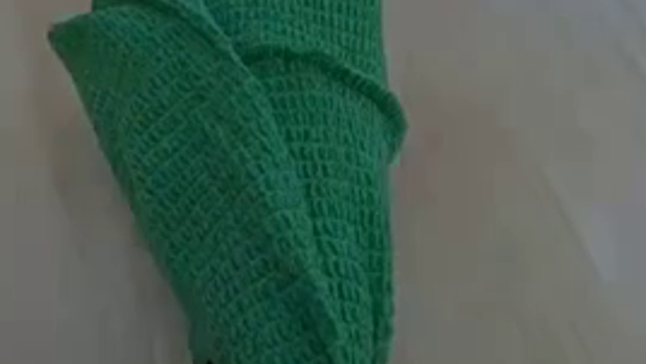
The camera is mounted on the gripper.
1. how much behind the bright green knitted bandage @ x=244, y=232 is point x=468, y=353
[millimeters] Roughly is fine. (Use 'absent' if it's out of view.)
The depth gap between the bright green knitted bandage @ x=244, y=232 and the farther point x=468, y=353 is 41 mm.
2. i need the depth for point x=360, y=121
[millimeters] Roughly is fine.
From where the picture was taken, point x=360, y=121 is about 110 mm away.
